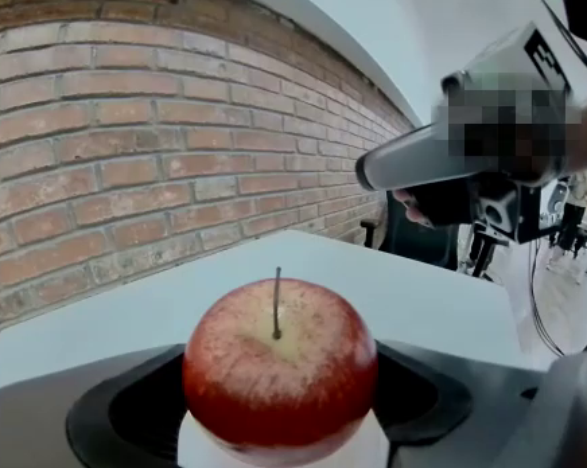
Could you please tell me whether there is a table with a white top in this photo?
Yes, there is.

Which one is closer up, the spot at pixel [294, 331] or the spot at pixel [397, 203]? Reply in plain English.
Going with the spot at pixel [294, 331].

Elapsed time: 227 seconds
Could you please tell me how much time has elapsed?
The elapsed time is 227 seconds.

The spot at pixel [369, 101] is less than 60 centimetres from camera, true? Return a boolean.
False

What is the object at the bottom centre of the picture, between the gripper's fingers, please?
A red apple.

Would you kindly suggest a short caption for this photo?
Gripper holding an apple near a brick wall

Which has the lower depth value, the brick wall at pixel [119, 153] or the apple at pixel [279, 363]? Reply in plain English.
Should be the apple.

